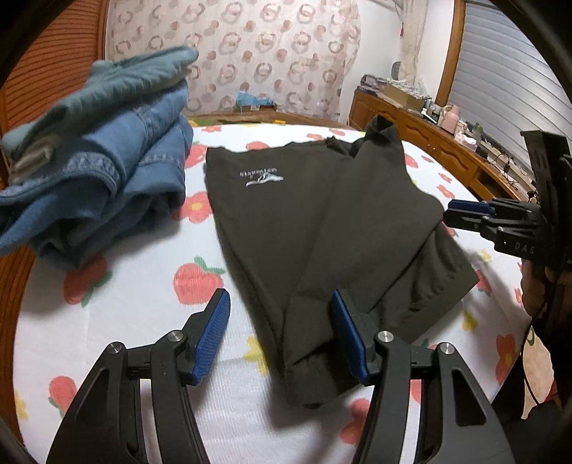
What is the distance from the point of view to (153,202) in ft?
0.447

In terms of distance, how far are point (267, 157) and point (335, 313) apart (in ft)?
0.656

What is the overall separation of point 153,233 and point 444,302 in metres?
0.209

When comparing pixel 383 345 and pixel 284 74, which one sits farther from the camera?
pixel 284 74

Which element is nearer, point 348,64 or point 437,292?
point 437,292

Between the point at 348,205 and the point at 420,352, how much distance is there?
0.410ft

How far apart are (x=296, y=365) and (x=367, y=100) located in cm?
220.7

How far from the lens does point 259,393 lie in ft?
0.296

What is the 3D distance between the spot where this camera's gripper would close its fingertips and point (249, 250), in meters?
0.038

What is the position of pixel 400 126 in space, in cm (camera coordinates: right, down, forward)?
(93.1, -87.7, 136.6)

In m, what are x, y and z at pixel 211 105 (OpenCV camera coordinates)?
(-0.604, -1.165, 1.597)

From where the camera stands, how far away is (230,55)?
1.306 m

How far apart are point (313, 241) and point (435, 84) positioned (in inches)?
85.39

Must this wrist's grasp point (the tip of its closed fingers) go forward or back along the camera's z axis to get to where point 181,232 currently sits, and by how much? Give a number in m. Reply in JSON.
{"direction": "forward", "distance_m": 0.025}

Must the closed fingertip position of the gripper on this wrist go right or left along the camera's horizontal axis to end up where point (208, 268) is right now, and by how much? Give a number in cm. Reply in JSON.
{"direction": "left", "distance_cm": 4.7}

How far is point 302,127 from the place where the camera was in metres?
0.358

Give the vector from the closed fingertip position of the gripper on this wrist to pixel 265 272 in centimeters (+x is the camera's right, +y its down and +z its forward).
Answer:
(-0.9, -1.5, 0.4)

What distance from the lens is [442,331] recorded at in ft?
0.395

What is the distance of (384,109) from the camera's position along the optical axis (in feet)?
4.870

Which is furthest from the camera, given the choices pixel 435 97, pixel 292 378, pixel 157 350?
pixel 435 97

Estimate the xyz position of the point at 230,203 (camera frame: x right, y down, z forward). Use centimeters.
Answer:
(-4.2, -3.0, 17.9)

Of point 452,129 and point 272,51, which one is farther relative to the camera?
point 272,51

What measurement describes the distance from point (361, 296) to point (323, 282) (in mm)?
25

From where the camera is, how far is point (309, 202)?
0.623 feet

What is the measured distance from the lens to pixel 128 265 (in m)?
0.127

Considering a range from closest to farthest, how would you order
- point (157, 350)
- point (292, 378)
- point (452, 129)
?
point (157, 350) → point (292, 378) → point (452, 129)

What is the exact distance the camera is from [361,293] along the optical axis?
124mm
